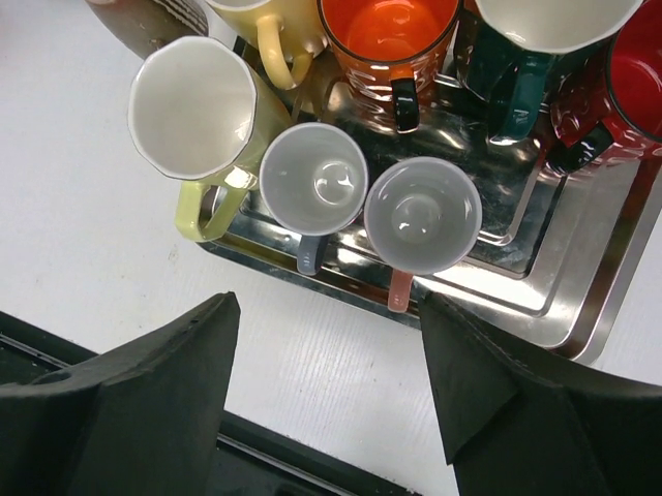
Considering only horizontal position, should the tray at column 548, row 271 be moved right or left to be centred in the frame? left
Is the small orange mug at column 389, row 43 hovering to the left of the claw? nope
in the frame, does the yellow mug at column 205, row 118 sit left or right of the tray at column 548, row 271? left
